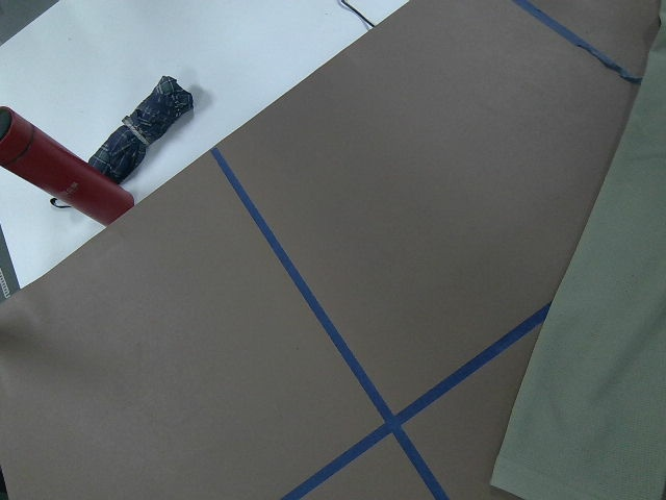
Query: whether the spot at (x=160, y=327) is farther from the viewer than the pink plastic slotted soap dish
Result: I don't see a pink plastic slotted soap dish.
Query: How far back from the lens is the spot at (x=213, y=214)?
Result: 586 mm
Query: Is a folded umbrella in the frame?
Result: yep
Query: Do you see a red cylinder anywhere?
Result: yep
